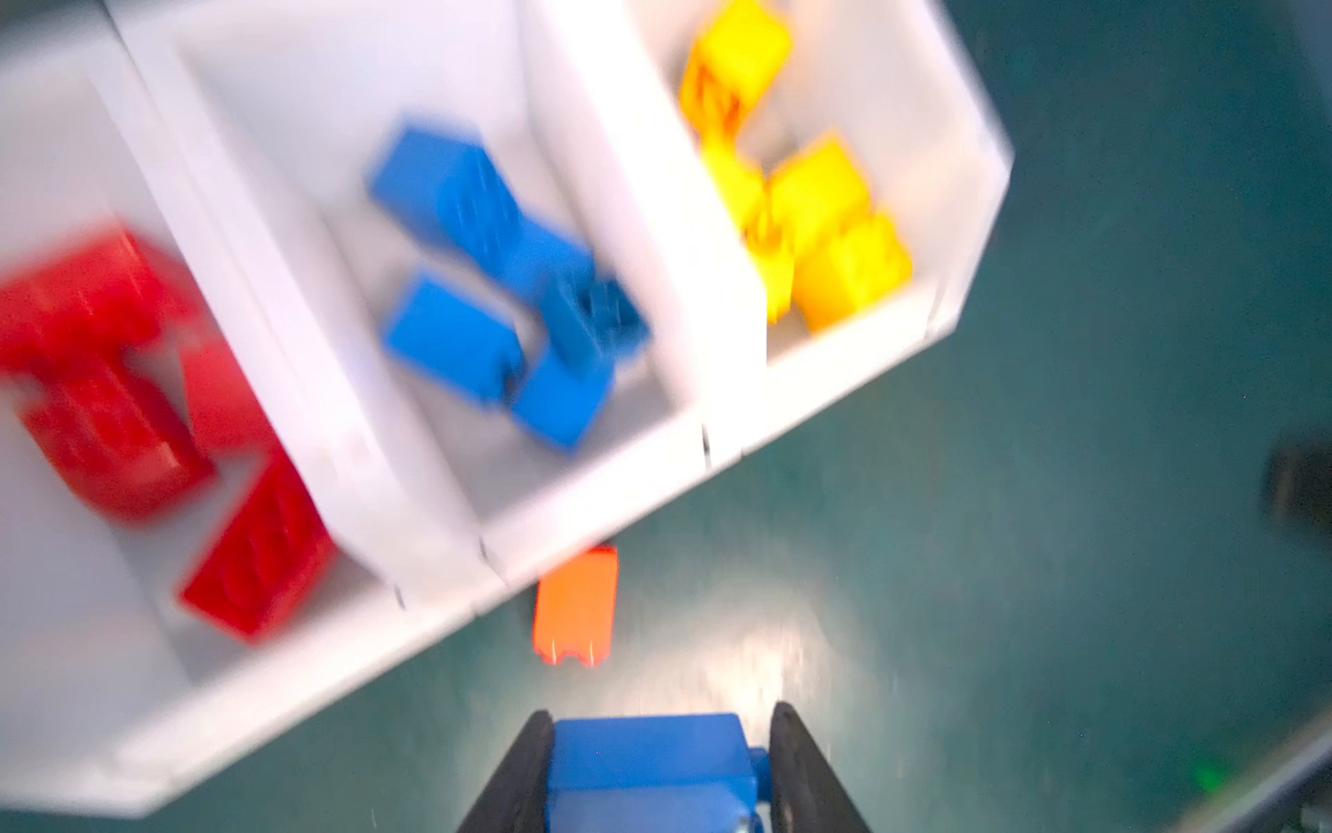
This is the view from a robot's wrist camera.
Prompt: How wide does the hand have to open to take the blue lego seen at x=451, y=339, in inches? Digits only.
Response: 1.2

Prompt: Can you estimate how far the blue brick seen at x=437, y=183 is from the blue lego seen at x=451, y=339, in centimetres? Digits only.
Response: 5.0

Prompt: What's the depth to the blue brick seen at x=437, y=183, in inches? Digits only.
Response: 6.5

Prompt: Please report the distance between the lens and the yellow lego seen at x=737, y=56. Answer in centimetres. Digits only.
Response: 20.0

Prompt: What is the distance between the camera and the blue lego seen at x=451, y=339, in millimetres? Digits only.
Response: 174

